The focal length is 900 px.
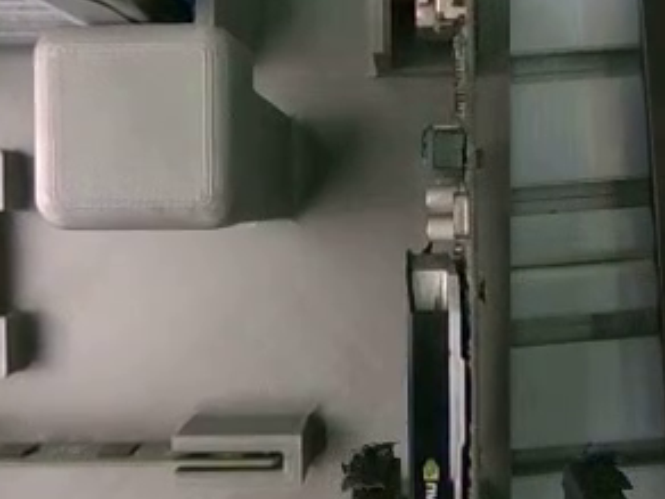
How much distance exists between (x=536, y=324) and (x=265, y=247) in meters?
0.085

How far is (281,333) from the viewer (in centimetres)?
27.1

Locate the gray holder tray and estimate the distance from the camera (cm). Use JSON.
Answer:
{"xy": [165, 329], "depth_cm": 27.3}

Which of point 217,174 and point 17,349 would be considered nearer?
point 217,174

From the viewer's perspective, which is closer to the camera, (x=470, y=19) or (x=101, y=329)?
(x=470, y=19)

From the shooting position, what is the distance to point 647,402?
26.6 cm

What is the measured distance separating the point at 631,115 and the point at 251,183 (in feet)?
0.512

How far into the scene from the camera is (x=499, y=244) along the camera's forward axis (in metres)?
0.263

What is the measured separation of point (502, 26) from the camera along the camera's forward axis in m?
0.260

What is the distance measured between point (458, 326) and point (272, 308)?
0.092 metres

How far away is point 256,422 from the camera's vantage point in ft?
0.863

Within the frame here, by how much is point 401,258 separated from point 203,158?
0.145 metres

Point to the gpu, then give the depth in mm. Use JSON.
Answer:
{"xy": [436, 415], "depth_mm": 192}

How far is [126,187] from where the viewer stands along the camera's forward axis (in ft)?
0.422

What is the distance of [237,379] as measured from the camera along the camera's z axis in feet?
0.893

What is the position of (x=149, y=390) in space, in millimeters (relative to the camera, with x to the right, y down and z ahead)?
(-54, 42, 275)

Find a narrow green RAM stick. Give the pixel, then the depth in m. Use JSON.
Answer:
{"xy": [7, 454], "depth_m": 0.260}

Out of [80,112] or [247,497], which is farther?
[247,497]

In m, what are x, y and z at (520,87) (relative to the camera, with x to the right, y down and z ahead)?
(0.057, -0.049, 0.265)

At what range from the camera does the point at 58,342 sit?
0.907 feet
